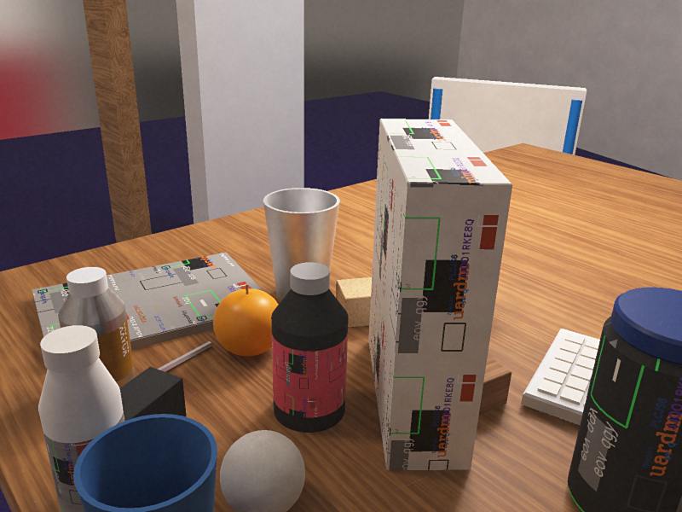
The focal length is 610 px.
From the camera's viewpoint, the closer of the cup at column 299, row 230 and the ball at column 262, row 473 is the ball.
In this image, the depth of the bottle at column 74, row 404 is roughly 35.0cm.
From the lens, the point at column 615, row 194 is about 107.1cm away.
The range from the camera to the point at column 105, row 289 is 50.2cm.
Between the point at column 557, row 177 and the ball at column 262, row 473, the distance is 93.5cm.
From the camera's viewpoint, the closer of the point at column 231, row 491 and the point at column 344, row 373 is the point at column 231, row 491.
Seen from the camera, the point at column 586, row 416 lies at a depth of 40.9cm.
